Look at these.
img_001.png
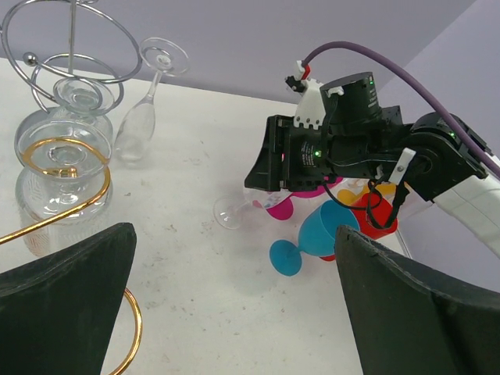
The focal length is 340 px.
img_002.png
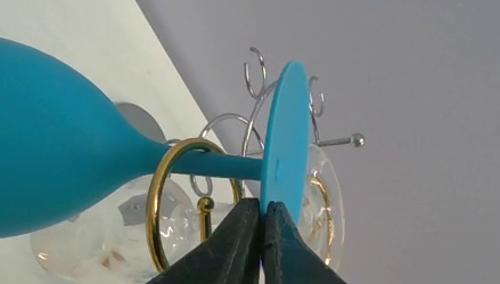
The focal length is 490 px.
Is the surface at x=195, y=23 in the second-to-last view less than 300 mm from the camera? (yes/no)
No.
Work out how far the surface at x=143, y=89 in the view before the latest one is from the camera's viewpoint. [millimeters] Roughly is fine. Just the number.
722
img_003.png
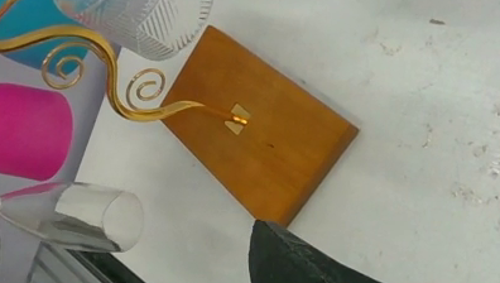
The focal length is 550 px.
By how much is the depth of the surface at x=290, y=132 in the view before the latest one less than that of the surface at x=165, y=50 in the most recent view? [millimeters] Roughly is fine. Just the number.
161
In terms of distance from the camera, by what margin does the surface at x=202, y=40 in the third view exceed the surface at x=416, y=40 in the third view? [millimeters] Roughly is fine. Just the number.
124
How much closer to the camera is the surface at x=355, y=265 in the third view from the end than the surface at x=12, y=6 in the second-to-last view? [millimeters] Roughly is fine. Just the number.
392
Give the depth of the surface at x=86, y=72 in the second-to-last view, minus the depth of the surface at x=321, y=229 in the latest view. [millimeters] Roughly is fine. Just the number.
80
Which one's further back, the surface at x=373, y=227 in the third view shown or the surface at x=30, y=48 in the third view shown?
surface at x=373, y=227 in the third view shown
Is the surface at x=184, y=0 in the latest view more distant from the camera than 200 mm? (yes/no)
Yes.
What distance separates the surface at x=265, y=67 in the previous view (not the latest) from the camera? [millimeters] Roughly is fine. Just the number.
695
